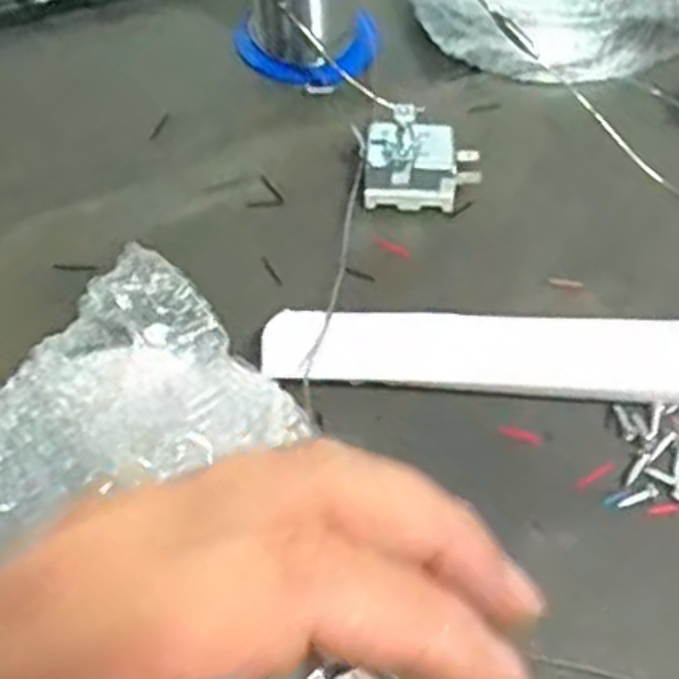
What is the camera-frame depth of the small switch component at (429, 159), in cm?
38.0
